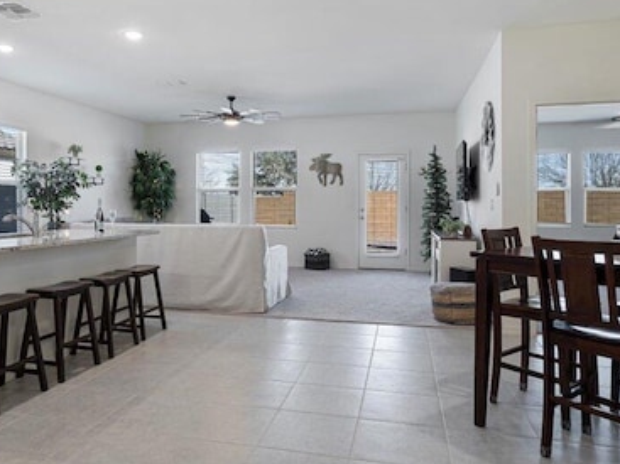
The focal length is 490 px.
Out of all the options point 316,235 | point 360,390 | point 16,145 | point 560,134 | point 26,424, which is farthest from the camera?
point 316,235

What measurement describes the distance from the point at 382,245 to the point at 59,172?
6.12 metres

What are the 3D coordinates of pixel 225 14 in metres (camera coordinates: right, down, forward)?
(-0.71, -1.82, 3.96)

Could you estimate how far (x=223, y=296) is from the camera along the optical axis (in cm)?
529

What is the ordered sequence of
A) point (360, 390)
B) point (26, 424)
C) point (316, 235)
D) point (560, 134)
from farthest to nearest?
point (316, 235) > point (560, 134) > point (360, 390) > point (26, 424)

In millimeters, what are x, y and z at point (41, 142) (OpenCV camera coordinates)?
(-3777, -1263, 6590)

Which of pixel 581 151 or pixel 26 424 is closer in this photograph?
pixel 26 424

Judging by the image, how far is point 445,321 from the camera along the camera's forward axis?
193 inches

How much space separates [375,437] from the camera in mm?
2552

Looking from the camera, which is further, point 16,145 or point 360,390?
point 16,145

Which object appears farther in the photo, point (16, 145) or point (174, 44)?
point (16, 145)

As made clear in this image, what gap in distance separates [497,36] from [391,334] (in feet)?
9.60

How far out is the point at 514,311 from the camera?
9.07ft

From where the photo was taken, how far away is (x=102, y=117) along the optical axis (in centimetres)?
797

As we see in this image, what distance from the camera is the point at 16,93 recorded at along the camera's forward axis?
20.0 feet

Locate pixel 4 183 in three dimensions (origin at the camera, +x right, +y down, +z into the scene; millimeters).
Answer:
(-3897, -629, 5967)

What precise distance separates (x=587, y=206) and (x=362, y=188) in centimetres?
453

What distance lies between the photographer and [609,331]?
2367mm

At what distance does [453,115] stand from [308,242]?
11.0 feet

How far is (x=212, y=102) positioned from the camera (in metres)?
7.40

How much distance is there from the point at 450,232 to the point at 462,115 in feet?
6.91

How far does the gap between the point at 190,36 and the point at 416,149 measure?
5.17m

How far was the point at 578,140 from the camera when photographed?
457 centimetres
